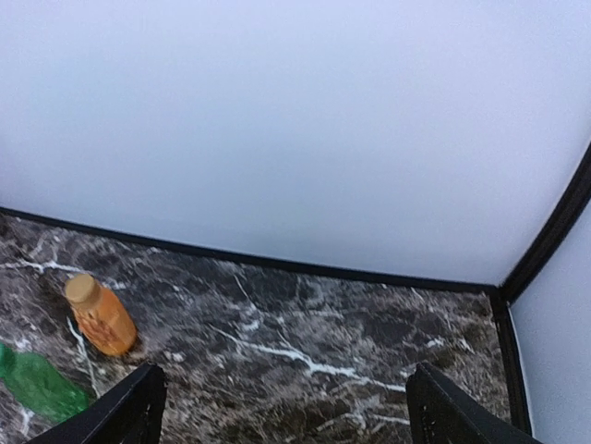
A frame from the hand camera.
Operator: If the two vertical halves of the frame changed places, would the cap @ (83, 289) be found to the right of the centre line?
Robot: yes
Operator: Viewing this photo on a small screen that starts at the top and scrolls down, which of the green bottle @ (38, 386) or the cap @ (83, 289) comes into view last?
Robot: the green bottle
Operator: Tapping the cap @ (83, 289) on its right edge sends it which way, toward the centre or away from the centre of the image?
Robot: away from the centre
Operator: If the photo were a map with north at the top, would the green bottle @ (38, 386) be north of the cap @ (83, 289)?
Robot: no
